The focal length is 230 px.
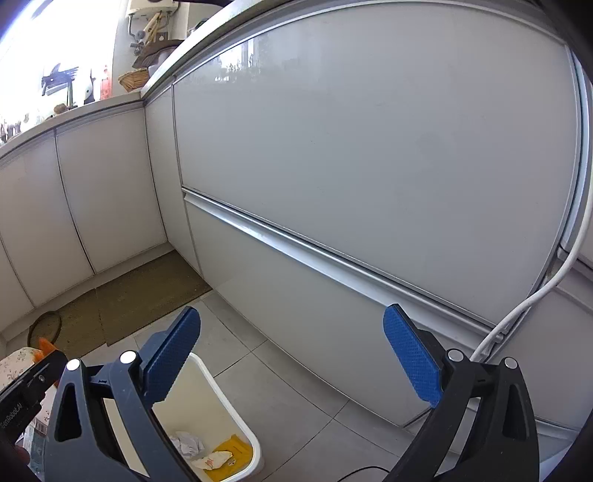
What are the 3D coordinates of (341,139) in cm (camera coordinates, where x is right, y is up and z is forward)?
(5.1, 10.8, 21.1)

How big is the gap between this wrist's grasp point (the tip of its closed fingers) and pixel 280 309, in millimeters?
314

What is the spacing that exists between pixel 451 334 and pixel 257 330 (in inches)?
22.57

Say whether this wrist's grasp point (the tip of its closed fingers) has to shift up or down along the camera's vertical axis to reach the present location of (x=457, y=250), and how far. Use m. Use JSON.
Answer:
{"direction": "up", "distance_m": 0.032}

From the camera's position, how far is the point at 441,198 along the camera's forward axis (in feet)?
0.538

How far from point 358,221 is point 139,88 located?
102.2cm

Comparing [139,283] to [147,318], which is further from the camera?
[139,283]

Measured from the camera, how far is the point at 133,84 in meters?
0.599

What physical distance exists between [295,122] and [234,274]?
380 millimetres

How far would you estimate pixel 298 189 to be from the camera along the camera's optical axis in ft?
0.923

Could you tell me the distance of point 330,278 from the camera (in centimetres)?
29.2

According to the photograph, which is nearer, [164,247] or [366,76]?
[366,76]

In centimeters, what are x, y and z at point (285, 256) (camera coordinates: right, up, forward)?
(-0.9, -1.7, 34.7)

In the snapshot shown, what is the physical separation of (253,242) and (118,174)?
73.7cm

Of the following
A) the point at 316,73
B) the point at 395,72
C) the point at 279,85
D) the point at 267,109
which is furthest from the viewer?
the point at 267,109

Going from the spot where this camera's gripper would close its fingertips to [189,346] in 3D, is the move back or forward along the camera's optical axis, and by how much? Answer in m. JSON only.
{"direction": "back", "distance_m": 0.039}

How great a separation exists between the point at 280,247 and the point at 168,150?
499 millimetres

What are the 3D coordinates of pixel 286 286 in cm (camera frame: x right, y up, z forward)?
(-0.9, -6.8, 37.9)

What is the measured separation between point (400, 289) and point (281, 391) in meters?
0.440

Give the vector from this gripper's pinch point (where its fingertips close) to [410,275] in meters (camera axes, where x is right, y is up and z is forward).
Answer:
(0.122, 0.005, 0.084)

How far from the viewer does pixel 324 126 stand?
218 mm

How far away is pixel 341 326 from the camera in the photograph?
31.8cm

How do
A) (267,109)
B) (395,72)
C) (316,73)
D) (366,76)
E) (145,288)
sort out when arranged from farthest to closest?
(145,288) > (267,109) > (316,73) > (366,76) > (395,72)

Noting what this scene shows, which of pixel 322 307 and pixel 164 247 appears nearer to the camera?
pixel 322 307

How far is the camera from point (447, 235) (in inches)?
6.76

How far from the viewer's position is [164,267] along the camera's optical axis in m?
0.914

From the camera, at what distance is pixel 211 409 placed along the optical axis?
1.155 feet
